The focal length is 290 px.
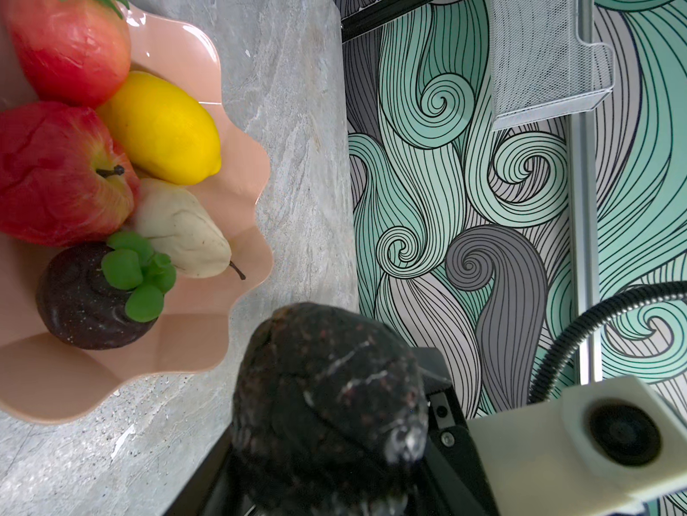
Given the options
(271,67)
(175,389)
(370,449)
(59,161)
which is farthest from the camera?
(271,67)

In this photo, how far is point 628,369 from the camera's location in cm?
54.1

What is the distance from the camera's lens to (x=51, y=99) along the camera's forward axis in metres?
0.145

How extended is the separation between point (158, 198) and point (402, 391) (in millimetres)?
191

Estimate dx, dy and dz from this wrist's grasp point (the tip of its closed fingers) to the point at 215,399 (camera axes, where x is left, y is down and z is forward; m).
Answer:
(0.123, 0.083, 0.192)

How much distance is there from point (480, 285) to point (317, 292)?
358mm

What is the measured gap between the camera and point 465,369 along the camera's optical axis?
2.104ft

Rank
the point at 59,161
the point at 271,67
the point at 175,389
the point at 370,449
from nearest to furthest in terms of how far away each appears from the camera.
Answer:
the point at 370,449 → the point at 59,161 → the point at 175,389 → the point at 271,67

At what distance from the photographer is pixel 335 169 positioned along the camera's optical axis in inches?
22.96

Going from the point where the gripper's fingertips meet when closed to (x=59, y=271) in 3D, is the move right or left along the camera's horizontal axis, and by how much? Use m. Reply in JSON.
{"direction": "left", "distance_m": 0.136}

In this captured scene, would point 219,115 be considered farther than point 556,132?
No

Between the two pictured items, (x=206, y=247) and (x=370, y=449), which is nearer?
(x=370, y=449)

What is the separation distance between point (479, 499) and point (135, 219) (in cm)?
22.9

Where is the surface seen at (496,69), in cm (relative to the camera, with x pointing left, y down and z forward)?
(-26.1, -30.4, 53.1)

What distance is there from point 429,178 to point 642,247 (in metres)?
0.368

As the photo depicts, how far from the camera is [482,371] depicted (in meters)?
0.628

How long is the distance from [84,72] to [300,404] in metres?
0.187

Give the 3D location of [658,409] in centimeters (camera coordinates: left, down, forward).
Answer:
(-11.6, 5.2, 11.6)

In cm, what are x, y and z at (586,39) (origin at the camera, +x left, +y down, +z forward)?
(-38.1, -32.1, 50.1)

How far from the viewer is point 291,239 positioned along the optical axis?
425 millimetres

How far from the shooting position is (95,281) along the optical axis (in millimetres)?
138

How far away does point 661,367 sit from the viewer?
1.728 ft

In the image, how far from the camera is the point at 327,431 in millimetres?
62

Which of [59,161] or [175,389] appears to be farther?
[175,389]

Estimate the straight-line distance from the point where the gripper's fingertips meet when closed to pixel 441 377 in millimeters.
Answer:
96

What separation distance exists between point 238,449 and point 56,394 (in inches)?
5.24

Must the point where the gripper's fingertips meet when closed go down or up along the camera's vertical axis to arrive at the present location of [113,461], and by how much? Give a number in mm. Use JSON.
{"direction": "down", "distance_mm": 88}
